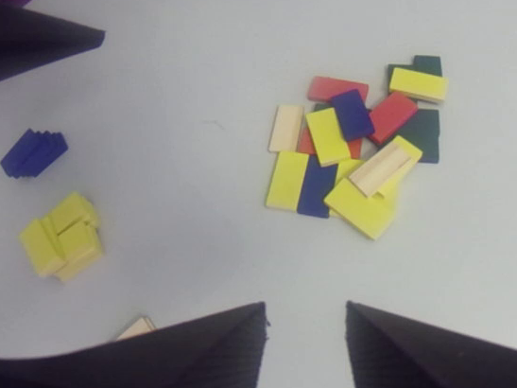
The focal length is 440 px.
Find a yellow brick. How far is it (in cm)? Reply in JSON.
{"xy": [422, 86], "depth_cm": 30.2}
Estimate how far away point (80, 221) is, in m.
0.277
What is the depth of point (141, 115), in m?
0.337
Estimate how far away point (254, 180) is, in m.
0.299
